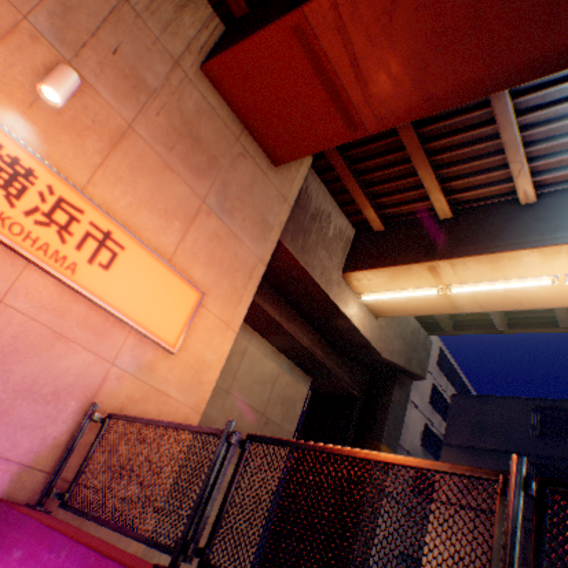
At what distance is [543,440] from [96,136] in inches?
882

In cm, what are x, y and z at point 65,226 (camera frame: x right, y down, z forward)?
(-263, -66, 577)

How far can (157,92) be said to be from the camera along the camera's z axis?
7145 millimetres

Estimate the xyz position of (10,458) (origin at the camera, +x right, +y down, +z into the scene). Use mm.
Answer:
(-3036, 1982, 5056)

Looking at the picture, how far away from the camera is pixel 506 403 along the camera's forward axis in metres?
21.9

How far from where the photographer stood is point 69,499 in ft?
16.9

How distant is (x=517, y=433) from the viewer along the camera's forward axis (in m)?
20.7

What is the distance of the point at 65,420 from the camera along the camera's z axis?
5531mm

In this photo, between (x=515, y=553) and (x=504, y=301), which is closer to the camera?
(x=515, y=553)

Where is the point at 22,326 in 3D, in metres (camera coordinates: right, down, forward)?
(-2.97, 0.53, 5.35)

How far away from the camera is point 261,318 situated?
11.4 m

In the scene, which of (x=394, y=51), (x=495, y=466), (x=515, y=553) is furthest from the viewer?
(x=495, y=466)

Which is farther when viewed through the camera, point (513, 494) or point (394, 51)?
point (394, 51)

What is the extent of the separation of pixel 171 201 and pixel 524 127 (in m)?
6.48

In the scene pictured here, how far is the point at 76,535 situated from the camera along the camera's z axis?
382 centimetres

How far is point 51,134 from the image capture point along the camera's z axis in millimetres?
5902

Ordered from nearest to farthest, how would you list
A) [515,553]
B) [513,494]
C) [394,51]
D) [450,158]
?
[515,553]
[513,494]
[394,51]
[450,158]

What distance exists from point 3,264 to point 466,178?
27.6 ft

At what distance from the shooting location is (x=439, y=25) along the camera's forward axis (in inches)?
232

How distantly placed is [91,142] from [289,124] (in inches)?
130

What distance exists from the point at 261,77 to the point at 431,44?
2.70m

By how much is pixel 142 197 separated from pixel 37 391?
9.75 feet

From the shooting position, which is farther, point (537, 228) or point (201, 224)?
point (537, 228)
